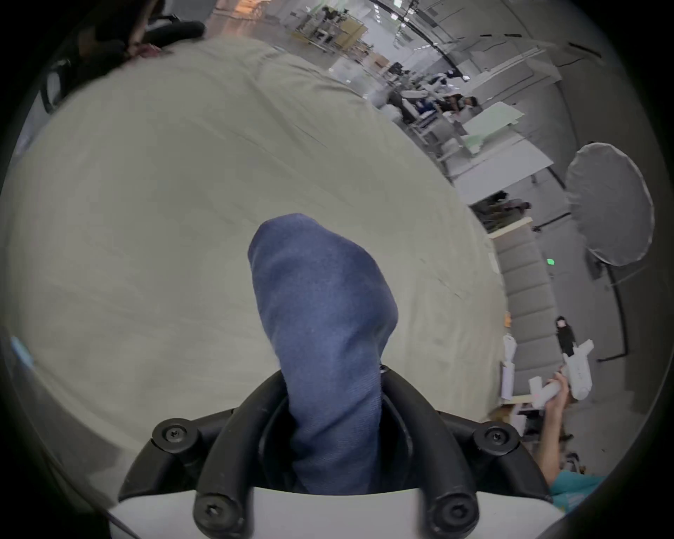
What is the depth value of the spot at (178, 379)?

The camera is 11 centimeters from the spot at (178, 379).

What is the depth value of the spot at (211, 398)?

The camera is 12 centimeters from the spot at (211, 398).

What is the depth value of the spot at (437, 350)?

The camera is 35 centimeters from the spot at (437, 350).

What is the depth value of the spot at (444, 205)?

The camera is 71 centimeters from the spot at (444, 205).

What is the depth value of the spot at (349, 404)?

The camera is 6 centimeters from the spot at (349, 404).

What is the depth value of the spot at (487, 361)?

The camera is 59 centimeters from the spot at (487, 361).

